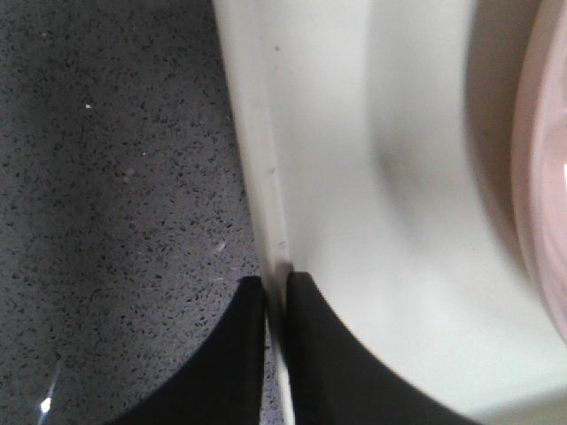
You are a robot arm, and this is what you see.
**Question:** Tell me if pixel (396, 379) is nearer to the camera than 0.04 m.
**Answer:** No

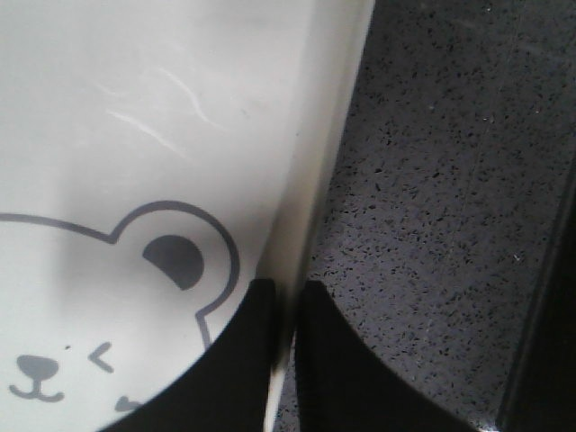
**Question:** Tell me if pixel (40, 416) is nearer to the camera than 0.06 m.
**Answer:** No

